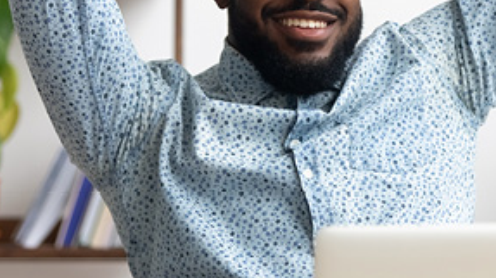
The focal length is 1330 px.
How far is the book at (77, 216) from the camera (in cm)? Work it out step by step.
Endpoints: (85, 176), (63, 248)
Physical size ≈ 15.3 cm
Apparent size = √((85 − 63)² + (248 − 176)²) = 75 px
Depth = focal length × physical size / apparent size = 1330 × 15.3 / 75 = 271.3 cm
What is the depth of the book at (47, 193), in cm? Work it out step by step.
Endpoints: (70, 160), (23, 248)
Physical size ≈ 20.5 cm
Apparent size = √((70 − 23)² + (248 − 160)²) = 100 px
Depth = focal length × physical size / apparent size = 1330 × 20.5 / 100 = 272.6 cm
